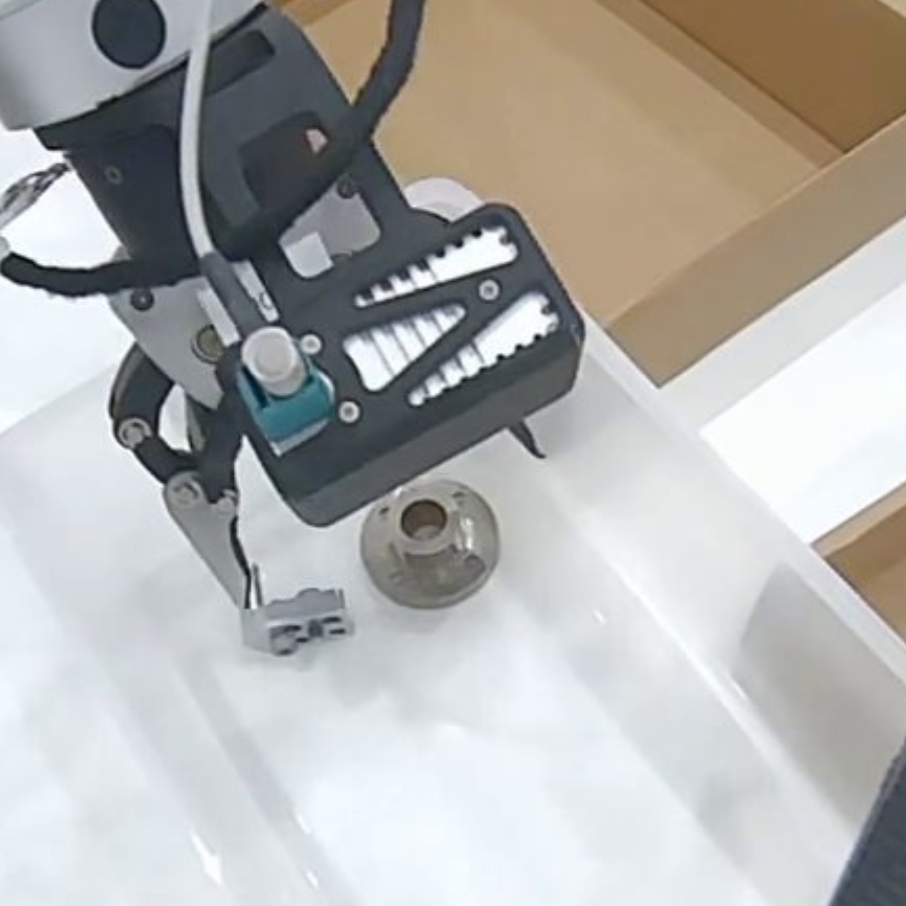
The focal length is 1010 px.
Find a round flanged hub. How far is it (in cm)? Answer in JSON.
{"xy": [429, 542], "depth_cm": 38.5}
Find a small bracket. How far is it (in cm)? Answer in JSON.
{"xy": [298, 620], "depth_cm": 37.9}
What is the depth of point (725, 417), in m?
0.416
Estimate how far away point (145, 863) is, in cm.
36.6
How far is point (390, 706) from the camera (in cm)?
38.2
